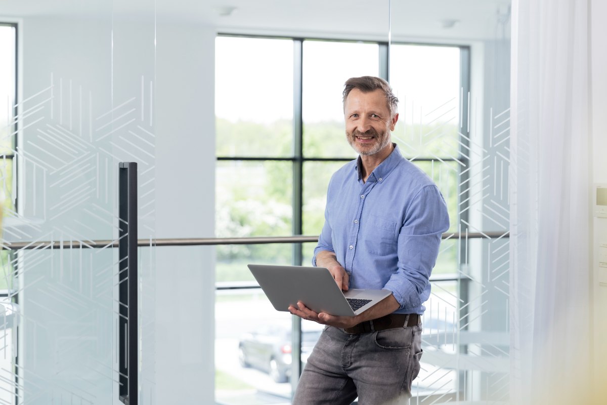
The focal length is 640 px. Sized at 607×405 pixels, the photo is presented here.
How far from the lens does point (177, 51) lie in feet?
16.9

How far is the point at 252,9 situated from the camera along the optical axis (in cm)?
502

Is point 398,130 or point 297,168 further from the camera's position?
point 297,168

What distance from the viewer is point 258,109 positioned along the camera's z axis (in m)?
6.12

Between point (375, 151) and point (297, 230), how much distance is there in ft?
14.7

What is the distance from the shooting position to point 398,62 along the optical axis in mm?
2447

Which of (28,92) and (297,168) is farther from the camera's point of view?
(297,168)

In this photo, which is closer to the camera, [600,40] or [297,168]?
[600,40]

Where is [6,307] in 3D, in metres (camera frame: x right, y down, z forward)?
(-0.98, 0.34, 2.10)

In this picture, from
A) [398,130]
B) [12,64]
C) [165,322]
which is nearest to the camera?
[12,64]

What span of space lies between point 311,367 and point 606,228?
1.12 metres

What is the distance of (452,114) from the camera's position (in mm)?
2477

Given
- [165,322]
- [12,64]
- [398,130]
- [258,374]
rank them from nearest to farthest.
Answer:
[12,64]
[398,130]
[165,322]
[258,374]

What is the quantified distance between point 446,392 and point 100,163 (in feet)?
5.20

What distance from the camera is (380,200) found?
1.74 meters

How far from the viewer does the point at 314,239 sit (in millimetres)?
2953

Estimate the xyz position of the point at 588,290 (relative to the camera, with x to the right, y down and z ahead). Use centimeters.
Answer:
(98, 30, 219)

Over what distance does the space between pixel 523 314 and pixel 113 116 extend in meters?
1.66

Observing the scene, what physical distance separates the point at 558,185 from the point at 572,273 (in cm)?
31

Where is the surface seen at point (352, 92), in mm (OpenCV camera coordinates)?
(137, -305, 1766)

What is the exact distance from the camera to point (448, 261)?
249 centimetres

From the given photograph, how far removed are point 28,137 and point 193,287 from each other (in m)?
3.04

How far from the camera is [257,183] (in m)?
7.26
